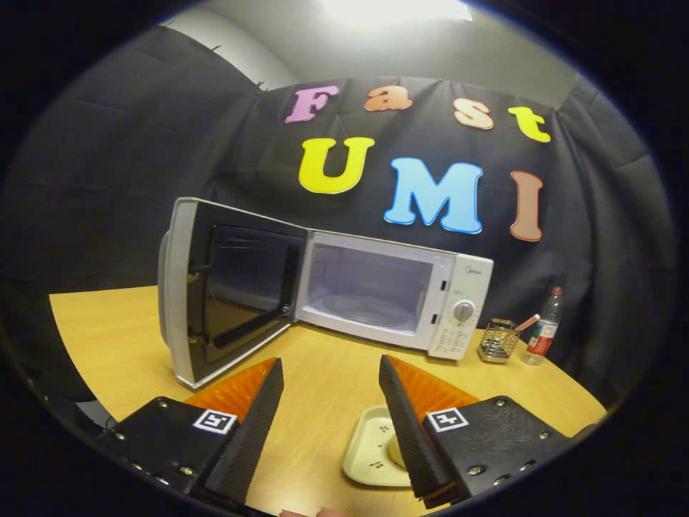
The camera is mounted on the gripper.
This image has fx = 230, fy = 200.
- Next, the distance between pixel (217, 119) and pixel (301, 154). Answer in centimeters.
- 55.7 centimeters.
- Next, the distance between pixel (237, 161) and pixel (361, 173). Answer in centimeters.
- 64.2 centimeters.
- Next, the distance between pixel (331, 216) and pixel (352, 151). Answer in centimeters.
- 33.5 centimeters.
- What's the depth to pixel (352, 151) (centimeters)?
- 87.5 centimeters.
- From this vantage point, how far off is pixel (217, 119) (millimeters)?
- 880 millimeters.
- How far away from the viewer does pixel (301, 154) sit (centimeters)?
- 93.9 centimeters.
